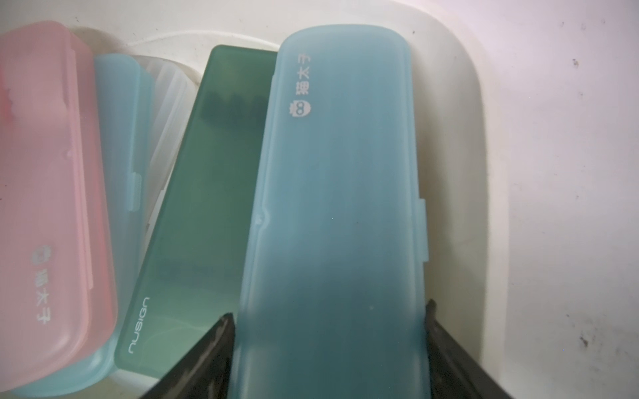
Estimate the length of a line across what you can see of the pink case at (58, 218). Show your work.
Physical span ≈ 20.2 cm
Endpoints: (58, 23), (58, 369)
Span in pixels = 369 - 23 = 346 px
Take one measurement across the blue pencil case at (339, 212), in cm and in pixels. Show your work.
Physical span ≈ 7.7 cm
Endpoints: (252, 212), (425, 212)
Span in pixels = 425 - 252 = 173 px
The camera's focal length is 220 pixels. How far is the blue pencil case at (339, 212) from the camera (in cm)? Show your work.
Distance from the camera = focal length * physical span / span in pixels = 220 * 7.7 / 173 = 9.8 cm
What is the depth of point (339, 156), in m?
0.108
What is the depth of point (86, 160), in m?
0.136
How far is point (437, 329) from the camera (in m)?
0.082
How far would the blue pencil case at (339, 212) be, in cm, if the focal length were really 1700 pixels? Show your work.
Distance from the camera = focal length * physical span / span in pixels = 1700 * 7.7 / 173 = 75.7 cm
